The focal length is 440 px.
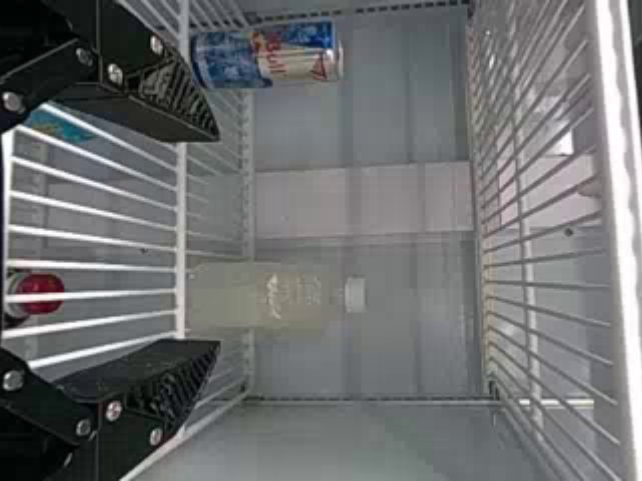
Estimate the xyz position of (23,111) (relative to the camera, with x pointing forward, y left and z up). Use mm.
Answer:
(105, 67, 29)

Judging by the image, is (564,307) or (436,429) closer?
(436,429)

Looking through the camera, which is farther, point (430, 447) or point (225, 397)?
point (225, 397)

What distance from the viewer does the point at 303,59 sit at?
387 millimetres

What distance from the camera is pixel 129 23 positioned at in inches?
5.12

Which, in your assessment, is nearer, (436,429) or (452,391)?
(436,429)

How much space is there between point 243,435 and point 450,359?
0.25m

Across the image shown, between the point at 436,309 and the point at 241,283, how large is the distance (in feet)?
0.83

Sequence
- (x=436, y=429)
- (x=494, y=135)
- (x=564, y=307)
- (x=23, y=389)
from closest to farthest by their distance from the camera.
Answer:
(x=23, y=389) < (x=436, y=429) < (x=494, y=135) < (x=564, y=307)

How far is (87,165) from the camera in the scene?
619 mm

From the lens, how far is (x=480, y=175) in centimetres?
48.2

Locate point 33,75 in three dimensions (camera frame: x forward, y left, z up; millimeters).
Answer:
(105, 65, 37)

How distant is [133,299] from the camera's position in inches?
21.89

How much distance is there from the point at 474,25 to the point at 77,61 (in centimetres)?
48.7

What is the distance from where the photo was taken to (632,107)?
0.538 ft

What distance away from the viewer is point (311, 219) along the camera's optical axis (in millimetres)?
535

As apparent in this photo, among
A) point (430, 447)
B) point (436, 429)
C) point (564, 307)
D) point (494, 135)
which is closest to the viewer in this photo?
point (430, 447)

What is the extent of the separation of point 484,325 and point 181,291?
0.32m

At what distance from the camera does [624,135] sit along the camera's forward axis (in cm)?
16.4

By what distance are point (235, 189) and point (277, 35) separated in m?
0.21

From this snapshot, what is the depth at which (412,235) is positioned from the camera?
0.52 meters

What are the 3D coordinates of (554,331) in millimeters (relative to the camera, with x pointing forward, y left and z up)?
(485, -275, -108)

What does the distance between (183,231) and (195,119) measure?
8.83 inches
